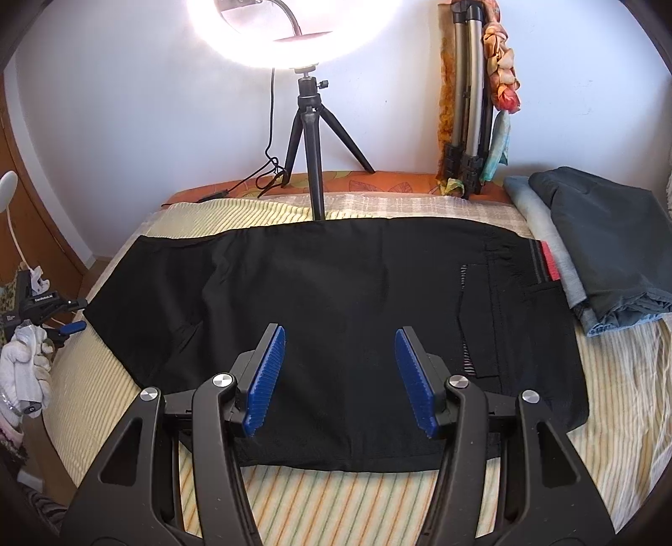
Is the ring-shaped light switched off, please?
No, it's lit.

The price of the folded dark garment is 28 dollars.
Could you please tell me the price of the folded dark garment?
The folded dark garment is priced at 28 dollars.

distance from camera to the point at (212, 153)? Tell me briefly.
Estimated at 46.1cm.

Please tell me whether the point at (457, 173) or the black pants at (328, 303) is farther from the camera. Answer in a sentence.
It's the point at (457, 173).

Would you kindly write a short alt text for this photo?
A black garment lies flat on a striped bed cover in front of a lit ring light, with two blue-padded gripper jaws in the foreground.

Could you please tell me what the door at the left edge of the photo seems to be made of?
Brown wood

